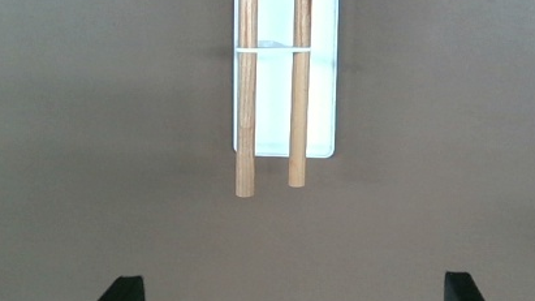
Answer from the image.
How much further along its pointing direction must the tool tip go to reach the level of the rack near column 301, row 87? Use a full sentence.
Along the gripper's pointing direction, the rack near column 301, row 87 lies ahead of the fingertips by 27.2 centimeters.
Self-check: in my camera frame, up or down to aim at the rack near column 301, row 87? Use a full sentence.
To face the rack near column 301, row 87 head-on, the arm should shift in its camera frame up.
